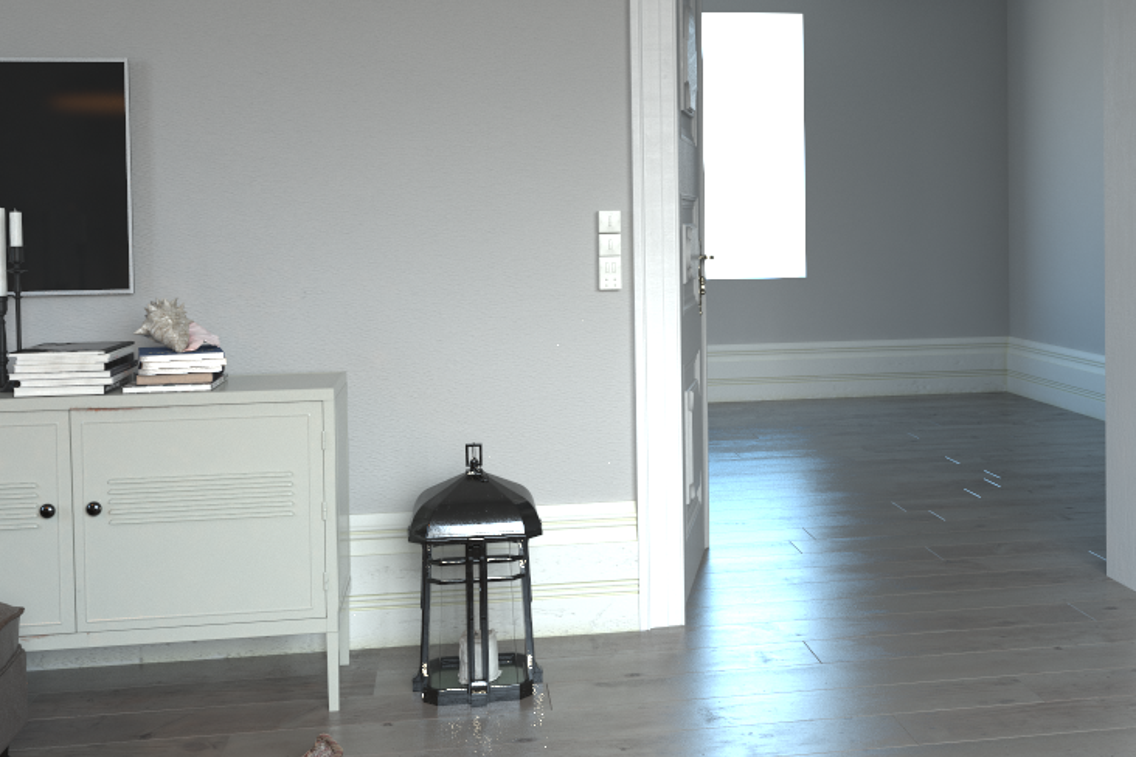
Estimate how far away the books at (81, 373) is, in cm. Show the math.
Endpoints: (10, 376), (137, 365)
True span ≈ 30.0 cm
Span in the image = √((137 - 10)² + (376 - 365)²) = 127 px
Focal length ≈ 1380 px
Depth = focal length × true span / span in the image = 1380 × 30.0 / 127 = 326.0 cm
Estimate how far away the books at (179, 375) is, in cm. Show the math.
Endpoints: (136, 377), (223, 374)
True span ≈ 21.0 cm
Span in the image = √((223 - 136)² + (377 - 374)²) = 87 px
Depth = focal length × true span / span in the image = 1380 × 21.0 / 87 = 333.1 cm
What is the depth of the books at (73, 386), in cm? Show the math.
Endpoints: (14, 389), (130, 380)
True span ≈ 27.5 cm
Span in the image = √((130 - 14)² + (389 - 380)²) = 116 px
Depth = focal length × true span / span in the image = 1380 × 27.5 / 116 = 327.2 cm
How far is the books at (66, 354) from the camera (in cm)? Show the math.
Endpoints: (8, 358), (136, 351)
True span ≈ 30.2 cm
Span in the image = √((136 - 8)² + (358 - 351)²) = 128 px
Depth = focal length × true span / span in the image = 1380 × 30.2 / 128 = 325.6 cm
